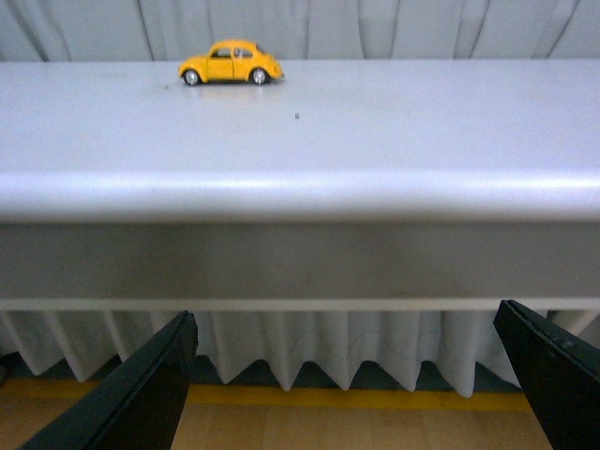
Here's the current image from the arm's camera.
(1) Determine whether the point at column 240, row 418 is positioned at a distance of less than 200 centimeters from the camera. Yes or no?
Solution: yes
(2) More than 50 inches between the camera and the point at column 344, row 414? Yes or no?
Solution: no
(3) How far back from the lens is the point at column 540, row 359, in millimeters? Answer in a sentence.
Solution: The range from the camera to the point at column 540, row 359 is 82 millimeters.
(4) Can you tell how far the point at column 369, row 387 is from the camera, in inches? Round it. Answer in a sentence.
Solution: Along the camera's viewing axis, the point at column 369, row 387 is 36 inches out.
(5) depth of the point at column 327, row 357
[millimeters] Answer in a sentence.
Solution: The point at column 327, row 357 appears at a camera distance of 914 millimeters.
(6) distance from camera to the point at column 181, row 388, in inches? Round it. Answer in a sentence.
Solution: The estimated depth of the point at column 181, row 388 from the camera is 4 inches.
